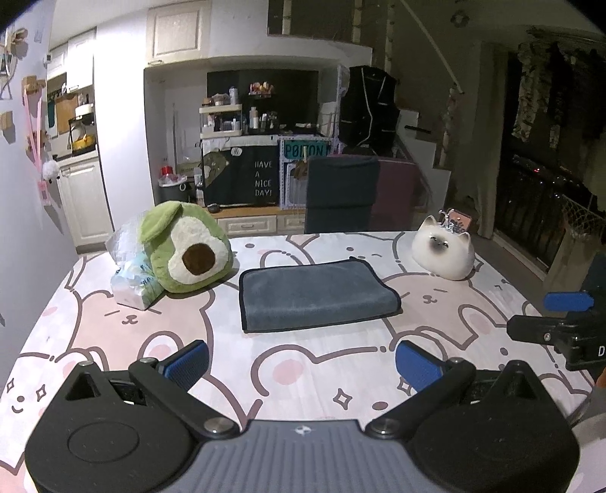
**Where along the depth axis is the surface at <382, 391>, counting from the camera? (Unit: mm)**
About 388 mm

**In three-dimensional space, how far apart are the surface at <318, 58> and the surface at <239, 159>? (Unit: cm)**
About 100.7 cm

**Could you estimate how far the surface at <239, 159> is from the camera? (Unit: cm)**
About 203.8 cm

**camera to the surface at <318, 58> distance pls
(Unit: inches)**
About 63.6 in

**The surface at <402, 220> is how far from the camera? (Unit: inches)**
About 89.7 in

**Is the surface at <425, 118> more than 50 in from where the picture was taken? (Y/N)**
Y

